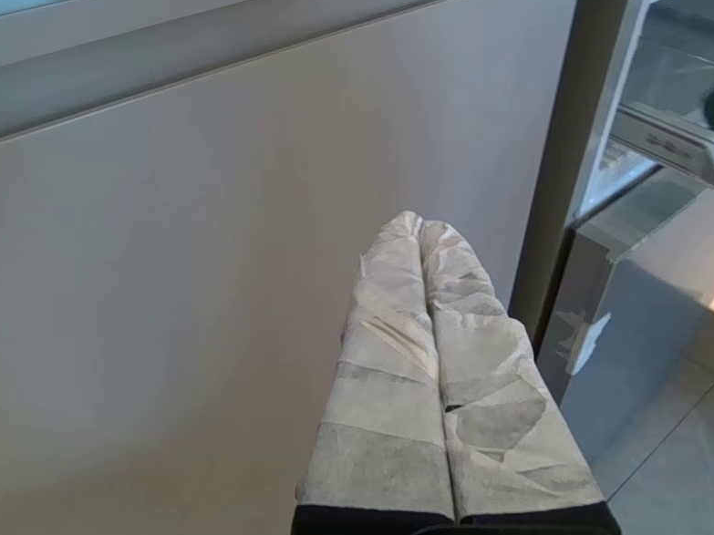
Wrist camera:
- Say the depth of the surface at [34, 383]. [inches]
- Approximately 13.2 inches
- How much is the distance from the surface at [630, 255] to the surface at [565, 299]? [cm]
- Approximately 9.7 centimeters
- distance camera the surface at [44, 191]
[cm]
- Approximately 28.1 centimeters
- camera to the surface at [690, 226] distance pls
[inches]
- Approximately 29.7 inches
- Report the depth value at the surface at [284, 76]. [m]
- Approximately 0.334 meters
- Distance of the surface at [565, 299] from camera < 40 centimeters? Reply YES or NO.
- NO
